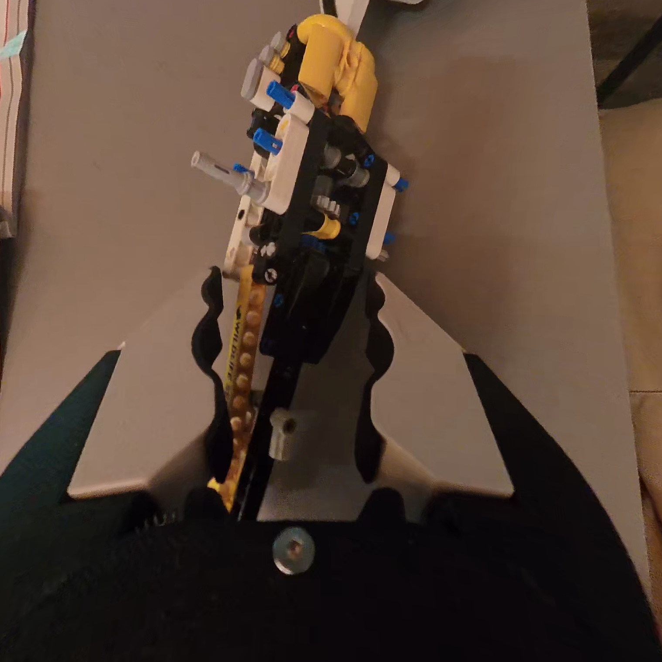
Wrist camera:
(1) depth of the spot at pixel <415, 291>
[meters] Reply in plain English.
Solution: The spot at pixel <415, 291> appears at a camera distance of 0.173 metres.
(2) At what distance from the camera does the half-built lego model near <307, 199> appear (meters)? Reply in plain English.
Solution: The half-built lego model near <307, 199> appears at a camera distance of 0.121 metres.
(3) Can you tell if the spot at pixel <526, 64> is closer to the camera than the spot at pixel <649, 146>? (yes/no)
Solution: Yes.
(4) How far from the grey table near <135, 109> is the spot at pixel <649, 146> (meters)? Reply in plain English.
Solution: A straight line from the spot at pixel <649, 146> to the grey table near <135, 109> would be 0.313 metres long.
(5) What distance is the grey table near <135, 109> from the camera at (meters)? Reply in plain English.
Solution: In camera coordinates, the grey table near <135, 109> has a depth of 0.188 metres.
(6) Compare the depth of the spot at pixel <131, 259> and the spot at pixel <378, 428>; which is closer to the camera? Reply in plain English.
Solution: Measured from the camera, the closer of the spot at pixel <131, 259> and the spot at pixel <378, 428> is the spot at pixel <378, 428>.
(7) What distance separates the spot at pixel <447, 194> from the camera (meters)? Reply in plain English.
Solution: The distance between the camera and the spot at pixel <447, 194> comes out to 0.181 metres.
(8) how far away is the spot at pixel <415, 291> from the spot at pixel <508, 143>
[meters] Reply in plain English.
Solution: The actual distance between the spot at pixel <508, 143> and the spot at pixel <415, 291> is close to 0.094 metres.
